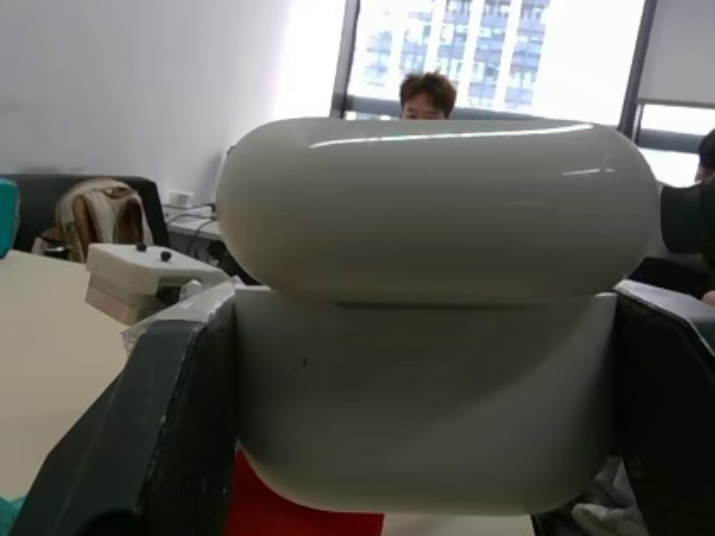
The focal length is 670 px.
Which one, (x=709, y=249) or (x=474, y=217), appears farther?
(x=709, y=249)

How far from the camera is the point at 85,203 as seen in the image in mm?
1057

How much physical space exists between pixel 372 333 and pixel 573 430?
2.8 cm

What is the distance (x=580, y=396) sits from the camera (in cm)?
8.6

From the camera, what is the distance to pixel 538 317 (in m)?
0.086

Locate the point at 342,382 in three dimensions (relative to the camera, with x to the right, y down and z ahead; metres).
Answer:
(-0.002, 0.015, 0.088)

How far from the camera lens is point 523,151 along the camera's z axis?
3.04 inches

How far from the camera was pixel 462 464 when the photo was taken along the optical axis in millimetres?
84

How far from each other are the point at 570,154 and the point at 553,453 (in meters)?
0.037

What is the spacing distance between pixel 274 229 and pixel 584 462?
49 millimetres

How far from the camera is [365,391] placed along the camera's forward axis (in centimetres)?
8.8

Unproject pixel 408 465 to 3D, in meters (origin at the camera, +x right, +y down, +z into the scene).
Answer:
(0.006, 0.026, 0.086)

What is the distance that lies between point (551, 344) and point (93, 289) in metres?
0.276

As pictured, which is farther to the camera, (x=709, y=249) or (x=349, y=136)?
(x=709, y=249)

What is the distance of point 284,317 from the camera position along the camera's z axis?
3.51 inches

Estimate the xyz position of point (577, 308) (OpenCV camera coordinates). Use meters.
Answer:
(0.028, 0.005, 0.086)

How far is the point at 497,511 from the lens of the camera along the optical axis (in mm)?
85

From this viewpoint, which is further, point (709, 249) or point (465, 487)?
point (709, 249)

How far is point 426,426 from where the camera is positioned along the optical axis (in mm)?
86

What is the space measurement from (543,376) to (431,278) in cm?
2.0
